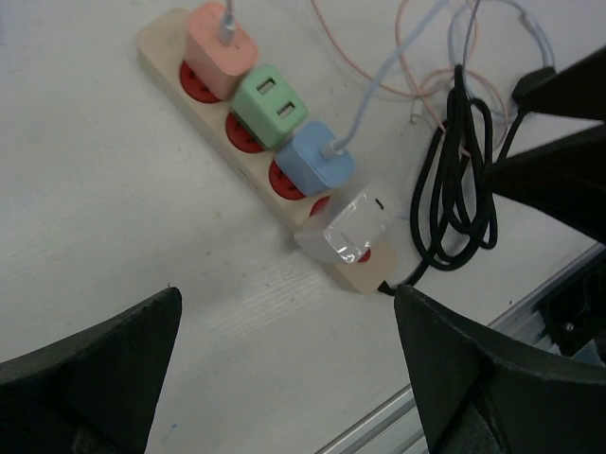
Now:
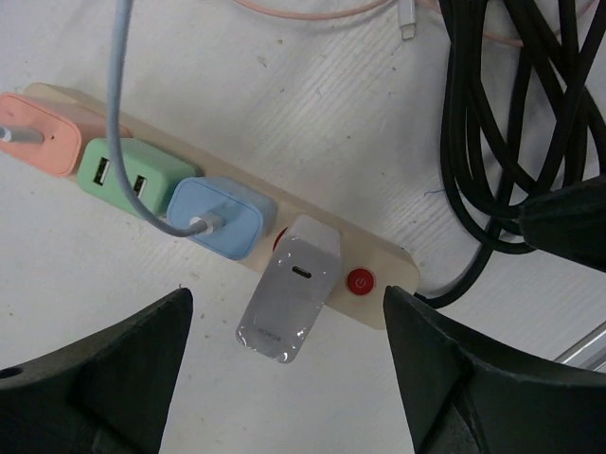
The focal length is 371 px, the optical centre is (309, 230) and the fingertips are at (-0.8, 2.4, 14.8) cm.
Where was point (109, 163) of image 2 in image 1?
[272, 84]
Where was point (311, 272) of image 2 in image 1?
[384, 206]
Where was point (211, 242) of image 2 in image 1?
[318, 168]
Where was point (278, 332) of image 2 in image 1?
[353, 239]
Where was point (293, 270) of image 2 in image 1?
[375, 200]
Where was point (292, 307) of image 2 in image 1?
[367, 225]
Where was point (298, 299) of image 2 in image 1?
[373, 220]
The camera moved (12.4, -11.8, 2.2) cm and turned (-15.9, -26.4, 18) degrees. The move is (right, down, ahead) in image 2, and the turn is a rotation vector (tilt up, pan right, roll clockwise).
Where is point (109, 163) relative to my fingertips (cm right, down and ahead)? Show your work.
In image 1: (272, 84)
Lens distortion: small
With the camera's turn undone = (272, 84) rotated by (15.9, 26.4, -18) degrees = (382, -67)
Disparity in x = 382 - 109 = 273 px
Pixels from centre = 382 - 309 = 73 px
Depth = (focal length * move right - pixels from centre * move ahead) / disparity = (371 * 12.4 - 73 * 2.2) / 273 = (4600.4 - 160.6) / 273 = 4439.8 / 273 = 16.3 cm
Right of the camera = (x - centre x) * depth / focal length = (109 - 309) * 16.3 / 371 = -8.8 cm
Down from the camera = (y - centre y) * depth / focal length = (163 - 230) * 16.3 / 371 = -2.9 cm
From the fingertips = (right, down, depth) - fingertips = (-8.8, -2.9, 16.3) - (-0.8, 2.4, 14.8) = (-8.0, -5.3, 1.5) cm
Between the fingers? no
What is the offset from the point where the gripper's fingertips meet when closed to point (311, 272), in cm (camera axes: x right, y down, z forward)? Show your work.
In image 1: (384, 206)
Lens distortion: small
With the camera's turn undone = (384, 206) rotated by (15.9, 26.4, -18) degrees = (574, 15)
Disparity in x = 574 - 311 = 263 px
Pixels from centre = 574 - 309 = 265 px
Depth = (focal length * move right - pixels from centre * move ahead) / disparity = (371 * 12.4 - 265 * 2.2) / 263 = (4600.4 - 583) / 263 = 4017.4 / 263 = 15.3 cm
Right of the camera = (x - centre x) * depth / focal length = (311 - 309) * 15.3 / 371 = 0.1 cm
Down from the camera = (y - centre y) * depth / focal length = (272 - 230) * 15.3 / 371 = 1.7 cm
From the fingertips = (right, down, depth) - fingertips = (0.1, 1.7, 15.3) - (-0.8, 2.4, 14.8) = (0.9, -0.7, 0.5) cm
Between the fingers? maybe
